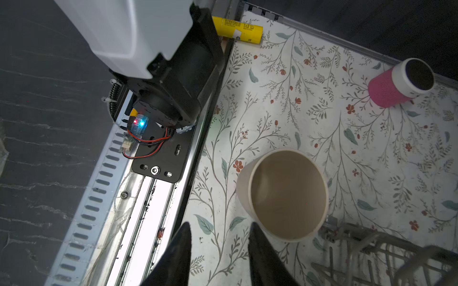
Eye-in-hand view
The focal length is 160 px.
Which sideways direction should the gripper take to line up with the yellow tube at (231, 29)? Right
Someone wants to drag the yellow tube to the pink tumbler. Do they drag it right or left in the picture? Right
